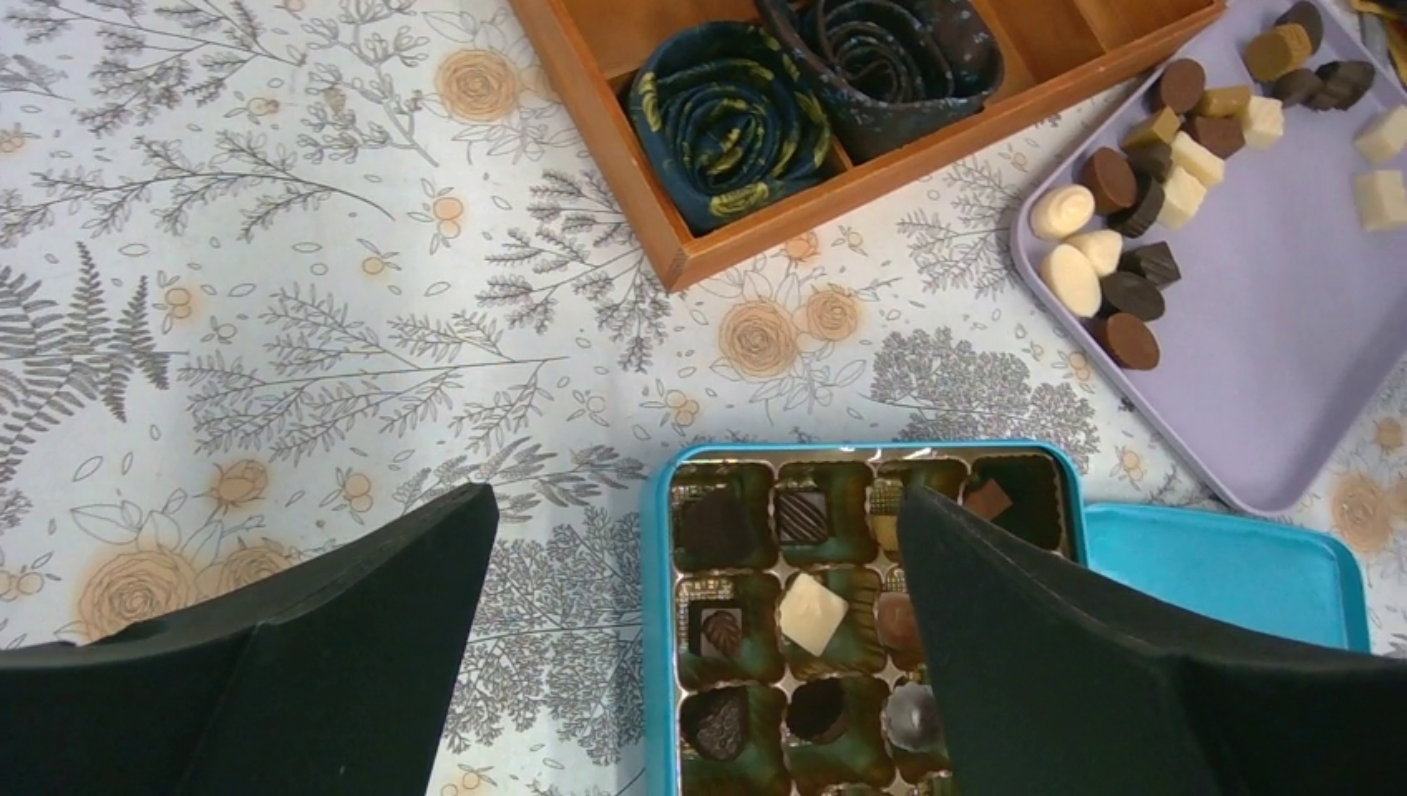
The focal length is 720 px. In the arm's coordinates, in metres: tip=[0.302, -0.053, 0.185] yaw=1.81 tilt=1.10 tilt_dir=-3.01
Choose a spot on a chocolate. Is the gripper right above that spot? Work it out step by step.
Chocolate: at (1105, 174)
Going straight down, the gripper lands at: (620, 530)
Gap right in the image ≈ 0.254 m
Gap up in the image ≈ 0.190 m
Image right, in the arm's axes = (cos(yaw), sin(yaw)) = (cos(1.81), sin(1.81)) = (-0.237, 0.972)
Image up, in the arm's axes = (-sin(yaw), cos(yaw)) = (-0.972, -0.237)
Move = gap right · image right + gap up · image up = 0.254 · (-0.237, 0.972) + 0.190 · (-0.972, -0.237) = (-0.245, 0.202) m
New position = tip + move = (0.302, -0.053) + (-0.245, 0.202) = (0.057, 0.149) m
Length of the move = √((-0.245)² + 0.202²) = 0.318 m
Lined up (within 0.02 m)? 0.318 ≥ 0.02, so no
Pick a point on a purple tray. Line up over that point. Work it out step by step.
Purple tray: at (1281, 327)
Going straight down, the gripper lands at: (620, 530)
Gap right in the image ≈ 0.381 m
Gap up in the image ≈ 0.118 m
Image right, in the arm's axes = (cos(yaw), sin(yaw)) = (cos(1.81), sin(1.81)) = (-0.237, 0.972)
Image up, in the arm's axes = (-sin(yaw), cos(yaw)) = (-0.972, -0.237)
Move = gap right · image right + gap up · image up = 0.381 · (-0.237, 0.972) + 0.118 · (-0.972, -0.237) = (-0.205, 0.342) m
New position = tip + move = (0.302, -0.053) + (-0.205, 0.342) = (0.097, 0.289) m
Length of the move = √((-0.205)² + 0.342²) = 0.399 m
Lined up already (within 0.02 m)? 0.399 ≥ 0.02, so no
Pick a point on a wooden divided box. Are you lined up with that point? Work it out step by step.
Wooden divided box: at (1077, 45)
Going straight down, the gripper lands at: (620, 530)
Gap right in the image ≈ 0.230 m
Gap up in the image ≈ 0.253 m
Image right, in the arm's axes = (cos(yaw), sin(yaw)) = (cos(1.81), sin(1.81)) = (-0.237, 0.972)
Image up, in the arm's axes = (-sin(yaw), cos(yaw)) = (-0.972, -0.237)
Move = gap right · image right + gap up · image up = 0.230 · (-0.237, 0.972) + 0.253 · (-0.972, -0.237) = (-0.300, 0.164) m
New position = tip + move = (0.302, -0.053) + (-0.300, 0.164) = (0.002, 0.111) m
Length of the move = √((-0.300)² + 0.164²) = 0.342 m
Lined up (within 0.02 m)? 0.342 ≥ 0.02, so no
